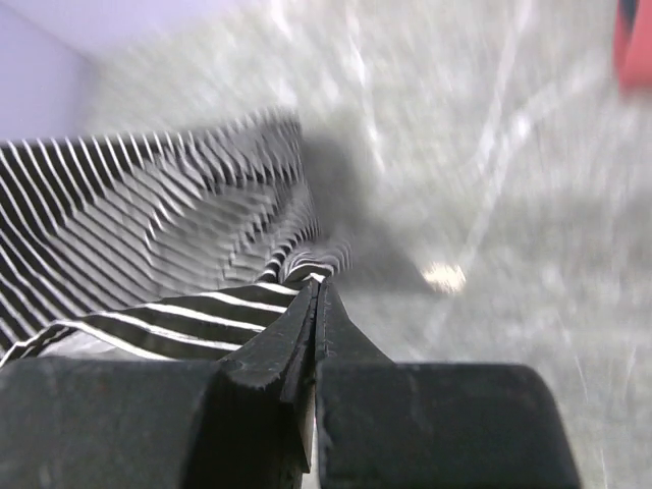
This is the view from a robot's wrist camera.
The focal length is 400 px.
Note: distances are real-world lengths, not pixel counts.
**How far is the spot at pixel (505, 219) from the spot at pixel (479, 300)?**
About 7.6 cm, straight-line.

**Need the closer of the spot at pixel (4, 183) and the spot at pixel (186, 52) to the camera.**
The spot at pixel (4, 183), I think.

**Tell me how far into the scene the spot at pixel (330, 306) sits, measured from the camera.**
11.5 cm or so.

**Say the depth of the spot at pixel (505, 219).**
Maybe 36.0 cm.

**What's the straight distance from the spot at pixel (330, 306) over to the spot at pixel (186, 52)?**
That's roughly 65.5 cm.

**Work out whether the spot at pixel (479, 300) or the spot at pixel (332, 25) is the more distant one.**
The spot at pixel (332, 25) lies farther out.

